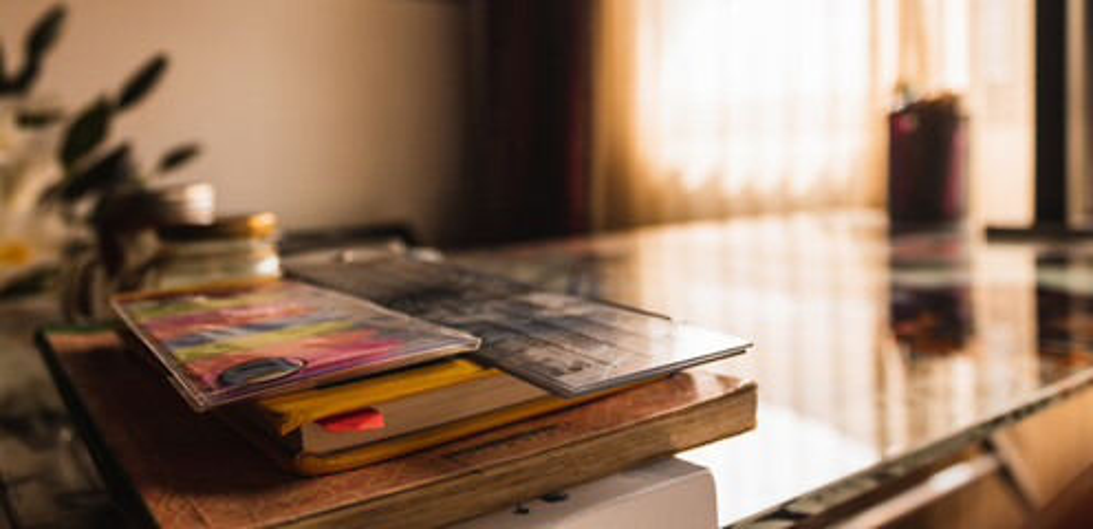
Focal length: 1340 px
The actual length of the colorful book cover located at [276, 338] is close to 13.5 cm.
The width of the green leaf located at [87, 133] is 2.2 cm.
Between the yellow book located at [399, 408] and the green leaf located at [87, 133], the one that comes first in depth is the yellow book.
